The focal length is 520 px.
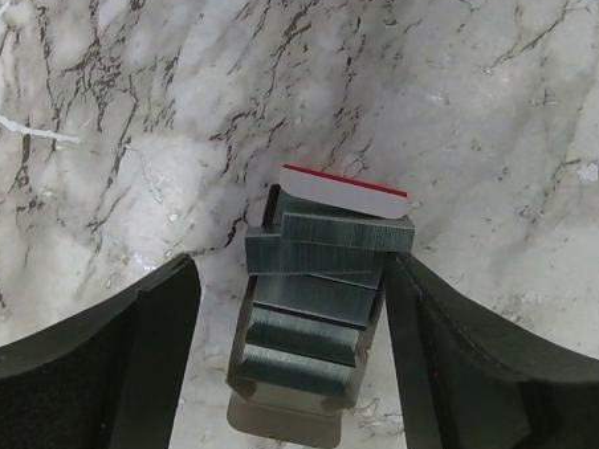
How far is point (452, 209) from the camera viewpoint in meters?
0.161

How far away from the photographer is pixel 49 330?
93 millimetres

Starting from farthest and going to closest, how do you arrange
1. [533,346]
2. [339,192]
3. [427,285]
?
[339,192] > [427,285] > [533,346]

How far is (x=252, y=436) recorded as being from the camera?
0.184 metres

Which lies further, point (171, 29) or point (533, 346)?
point (171, 29)

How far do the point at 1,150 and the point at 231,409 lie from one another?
0.353 ft

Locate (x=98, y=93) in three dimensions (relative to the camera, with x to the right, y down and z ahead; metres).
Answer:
(-0.059, -0.039, 0.153)

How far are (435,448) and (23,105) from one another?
0.144 m

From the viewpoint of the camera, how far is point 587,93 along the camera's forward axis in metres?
0.150

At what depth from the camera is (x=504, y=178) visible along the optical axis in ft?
0.517

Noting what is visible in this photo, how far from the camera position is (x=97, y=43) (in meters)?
0.149

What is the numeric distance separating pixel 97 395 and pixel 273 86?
0.099 meters

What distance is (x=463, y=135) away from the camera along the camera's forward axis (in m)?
0.154

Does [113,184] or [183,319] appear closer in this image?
[183,319]

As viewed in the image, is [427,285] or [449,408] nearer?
[449,408]

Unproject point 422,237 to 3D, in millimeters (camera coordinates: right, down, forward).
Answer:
(39, 4, 163)

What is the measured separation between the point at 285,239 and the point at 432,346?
0.061 meters

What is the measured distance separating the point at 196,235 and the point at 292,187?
0.038 metres

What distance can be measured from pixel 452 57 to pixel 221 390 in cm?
13.0

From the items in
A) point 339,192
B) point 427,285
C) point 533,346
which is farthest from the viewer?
point 339,192

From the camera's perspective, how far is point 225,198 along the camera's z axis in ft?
0.527

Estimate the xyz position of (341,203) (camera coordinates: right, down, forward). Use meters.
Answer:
(0.012, -0.006, 0.146)

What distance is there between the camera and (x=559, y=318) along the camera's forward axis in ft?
0.558
